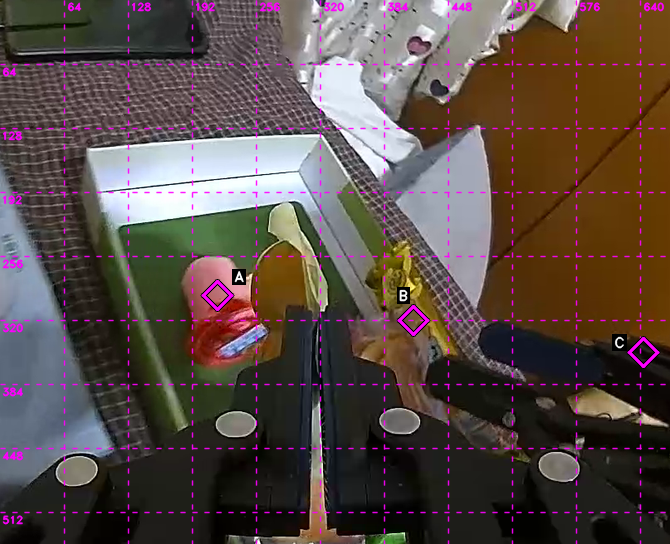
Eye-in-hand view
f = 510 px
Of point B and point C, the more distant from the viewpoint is point B.
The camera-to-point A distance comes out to 22.3 centimeters.
